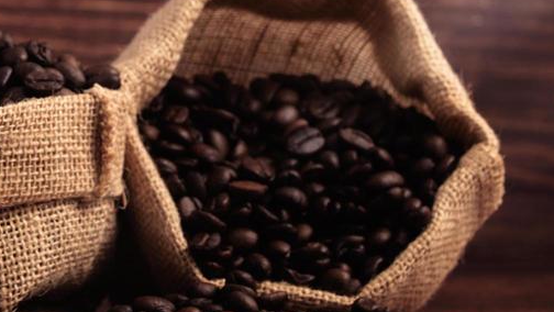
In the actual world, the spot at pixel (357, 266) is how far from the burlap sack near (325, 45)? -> ~96 millimetres
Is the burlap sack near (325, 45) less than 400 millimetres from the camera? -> No
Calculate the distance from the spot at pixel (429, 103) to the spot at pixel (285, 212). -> ~62 millimetres
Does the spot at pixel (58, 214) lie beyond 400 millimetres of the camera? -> Yes
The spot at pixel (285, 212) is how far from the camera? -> ~791 millimetres
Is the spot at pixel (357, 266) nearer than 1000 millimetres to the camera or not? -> Yes
